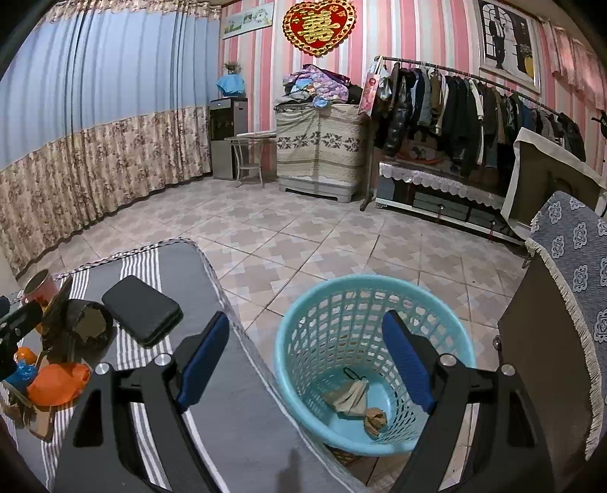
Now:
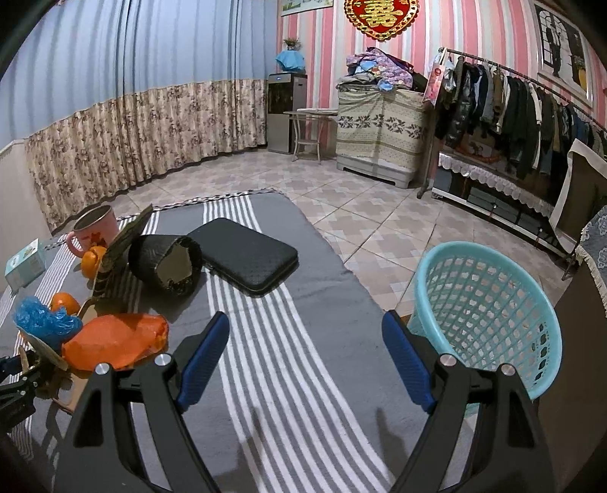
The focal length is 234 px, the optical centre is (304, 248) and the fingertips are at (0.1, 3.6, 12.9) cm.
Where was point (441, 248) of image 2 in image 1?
[321, 288]
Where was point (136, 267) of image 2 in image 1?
[65, 327]
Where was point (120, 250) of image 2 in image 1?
[52, 317]
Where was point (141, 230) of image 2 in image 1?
[67, 295]
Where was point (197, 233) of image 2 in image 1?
[109, 293]
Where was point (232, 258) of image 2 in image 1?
[132, 314]
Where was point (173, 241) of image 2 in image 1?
[83, 307]
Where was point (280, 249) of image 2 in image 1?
[167, 306]
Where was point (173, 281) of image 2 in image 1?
[92, 337]
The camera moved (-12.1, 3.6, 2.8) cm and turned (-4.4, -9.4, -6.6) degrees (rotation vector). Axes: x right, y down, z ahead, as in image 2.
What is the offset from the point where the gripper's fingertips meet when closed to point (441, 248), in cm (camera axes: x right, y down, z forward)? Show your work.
In image 1: (321, 288)
Lens distortion: too large to triangulate
Depth by eye ~ 28.2 cm
Right of the camera ~ 18.8 cm
Down from the camera ~ 0.0 cm
From the fingertips = (right, down, depth) - fingertips = (18.8, 0.0, 28.2) - (0.1, 3.6, 12.9) = (18.7, -3.6, 15.3) cm
Between the fingers? no
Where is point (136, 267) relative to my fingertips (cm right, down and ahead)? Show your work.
In image 1: (65, 327)
Lens distortion: too large to triangulate
Depth by eye ~ 20.4 cm
Right of the camera ~ -18.1 cm
Down from the camera ~ 2.0 cm
From the fingertips = (right, down, depth) - fingertips = (-18.1, 2.0, 20.4) - (0.1, 3.6, 12.9) = (-18.2, -1.6, 7.5) cm
Between the fingers? no
